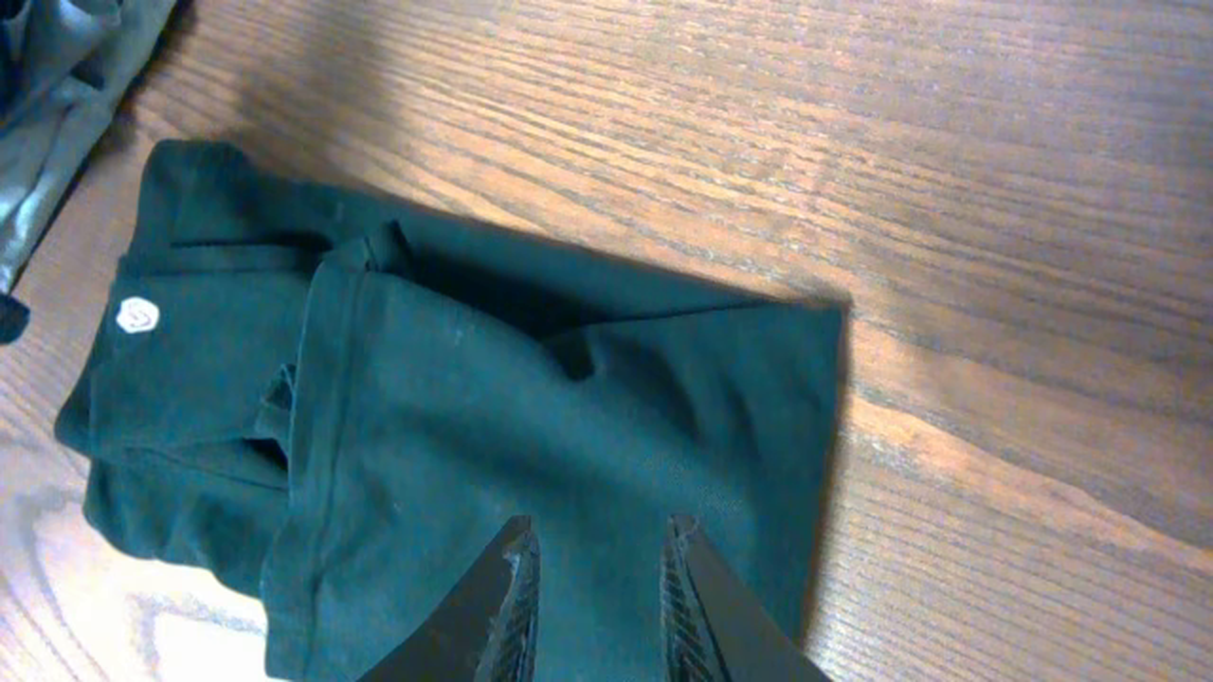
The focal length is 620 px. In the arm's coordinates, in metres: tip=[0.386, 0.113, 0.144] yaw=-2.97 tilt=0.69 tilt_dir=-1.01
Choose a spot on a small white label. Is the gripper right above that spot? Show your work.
Small white label: at (137, 321)
Where the gripper would land: (719, 506)
Gap right in the picture ≈ -0.272 m
Gap up in the picture ≈ 0.082 m
Picture right, in the arm's axes = (cos(yaw), sin(yaw)) = (cos(-2.97), sin(-2.97)) = (-0.985, -0.171)
Picture up, in the arm's axes = (-sin(yaw), cos(yaw)) = (0.171, -0.985)
Move = gap right × picture right + gap up × picture up = -0.272 × (-0.985, -0.171) + 0.082 × (0.171, -0.985) = (0.282, -0.034) m
New position = tip + move = (0.386, 0.113) + (0.282, -0.034) = (0.668, 0.079) m
Distance to move = √(0.282² + (-0.034)²) = 0.284 m
Lined up (within 0.02 m)? 0.284 ≥ 0.02, so no
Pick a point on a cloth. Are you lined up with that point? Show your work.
Cloth: at (402, 376)
Where the gripper would land: (719, 506)
Gap right in the picture ≈ -0.122 m
Gap up in the picture ≈ 0.050 m
Picture right, in the arm's axes = (cos(yaw), sin(yaw)) = (cos(-2.97), sin(-2.97)) = (-0.985, -0.171)
Picture up, in the arm's axes = (-sin(yaw), cos(yaw)) = (0.171, -0.985)
Move = gap right × picture right + gap up × picture up = -0.122 × (-0.985, -0.171) + 0.050 × (0.171, -0.985) = (0.129, -0.028) m
New position = tip + move = (0.386, 0.113) + (0.129, -0.028) = (0.515, 0.085) m
Distance to move = √(0.129² + (-0.028)²) = 0.132 m
Lined up (within 0.02 m)? 0.132 ≥ 0.02, so no
